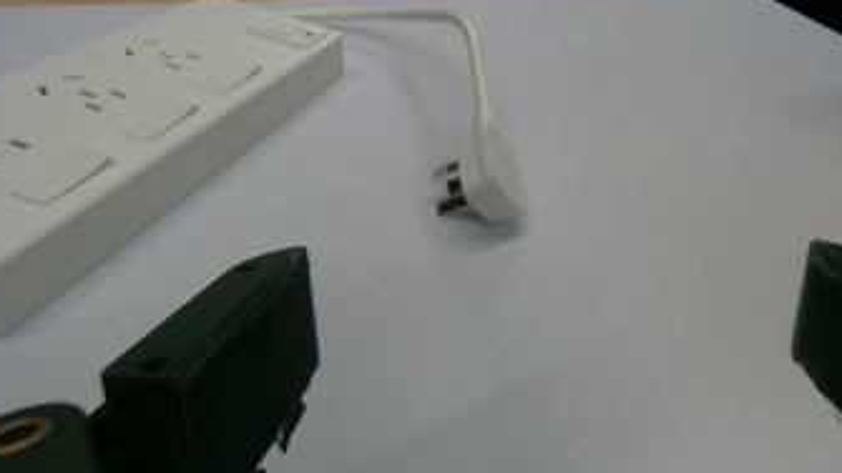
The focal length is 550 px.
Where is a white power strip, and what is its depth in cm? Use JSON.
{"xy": [106, 129], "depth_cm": 21.1}
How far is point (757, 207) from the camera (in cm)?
29.8
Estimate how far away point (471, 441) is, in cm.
17.2
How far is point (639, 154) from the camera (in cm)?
31.8
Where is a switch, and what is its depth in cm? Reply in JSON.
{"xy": [81, 164], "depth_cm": 19.4}
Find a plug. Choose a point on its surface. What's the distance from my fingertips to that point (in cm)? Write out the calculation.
Where the fingertips would meet: pixel (544, 273), depth ≈ 11.4 cm
Plug: pixel (481, 177), depth ≈ 22.2 cm
Forward = object depth − fingertip depth = 22.2 − 11.4 = 10.8 cm
Right of the fingertips ≈ -1.6 cm
Down from the fingertips ≈ -3.2 cm
Total distance = √(forward² + right² + down²) = √(10.8² + (-1.6)² + (-3.2)²) = 11.4 cm
